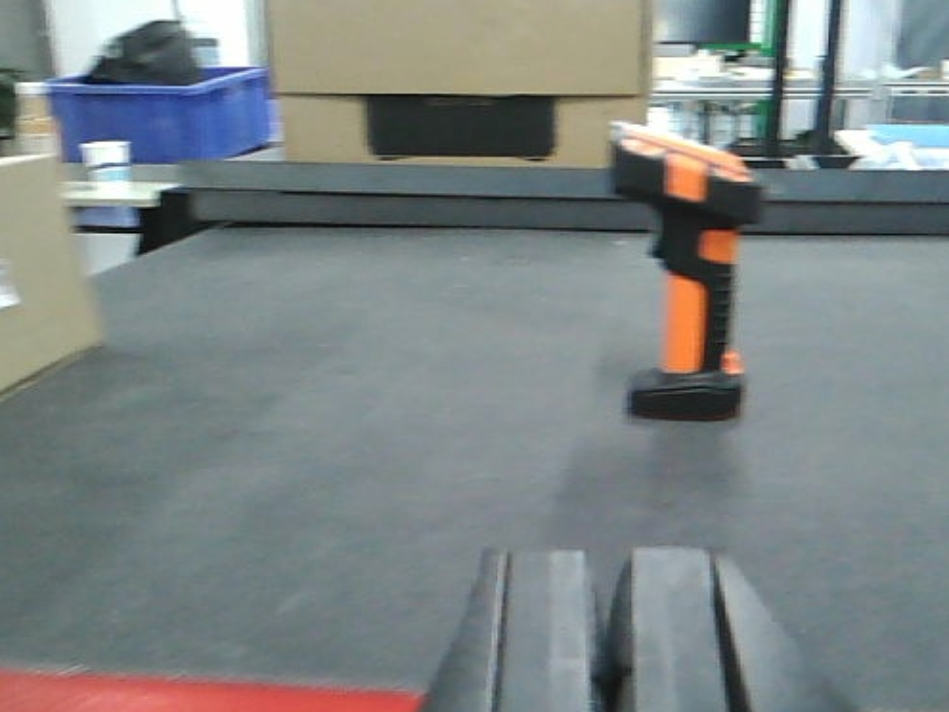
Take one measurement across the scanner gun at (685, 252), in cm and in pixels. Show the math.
Real span ≈ 17.0 cm
Endpoints: (685, 140), (685, 420)
Apparent span = 420 − 140 = 280 px
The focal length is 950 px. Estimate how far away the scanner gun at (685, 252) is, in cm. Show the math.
Distance = focal length × real span / apparent span = 950 × 17.0 / 280 = 57.7 cm
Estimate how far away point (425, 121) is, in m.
1.172
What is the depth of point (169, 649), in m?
0.383
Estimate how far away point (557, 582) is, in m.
0.103
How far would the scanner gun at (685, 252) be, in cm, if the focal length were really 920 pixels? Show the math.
Distance = focal length × real span / apparent span = 920 × 17.0 / 280 = 55.9 cm
